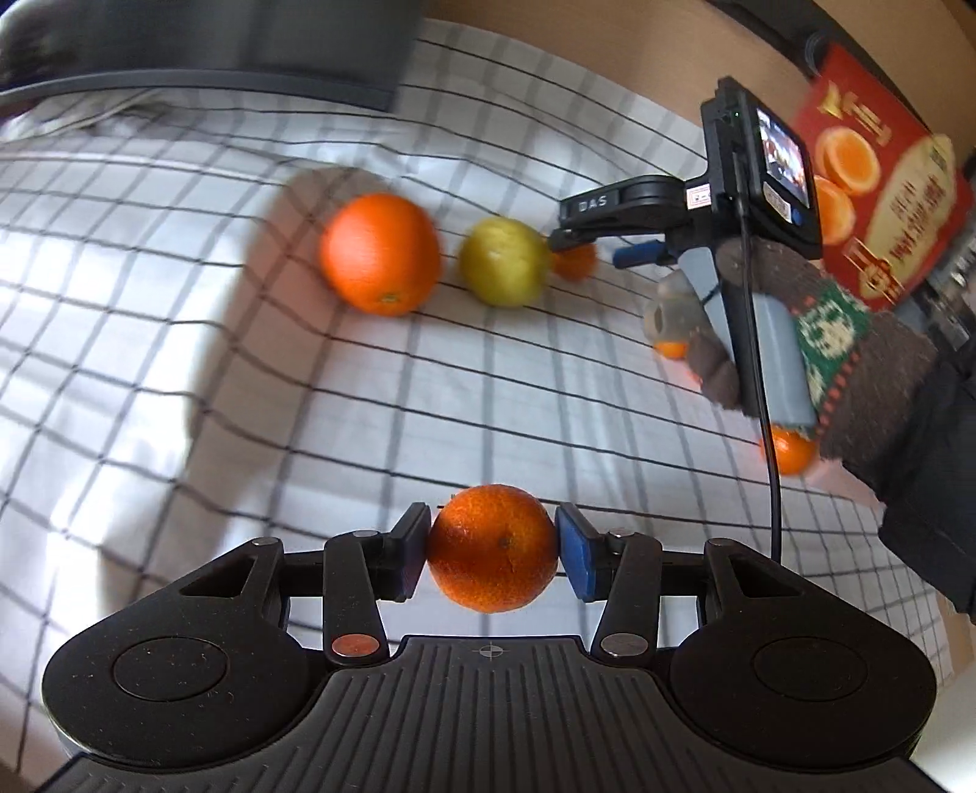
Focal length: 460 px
Q: As the image shows it, is the lemon left or right of the checked cloth at (183, 342)?
A: right
Q: Which horizontal direction in the frame leads the checked cloth at (183, 342) to the mandarin?
A: right
Q: Considering only width, is the lemon too wide to pass between fingers opened to 4 centimetres?
A: yes
Q: Looking at the picture, is the checked cloth at (183, 342) down or up from the mandarin? Just say which.
A: up
Q: Which way does the mandarin have to go in the picture to reach the lemon? Up or down?
A: up
Q: To be at the lemon, must the mandarin go farther from the camera or closer to it?
A: farther
Q: Relative to where the checked cloth at (183, 342) is, is the mandarin farther from the lens or closer to it?
A: closer
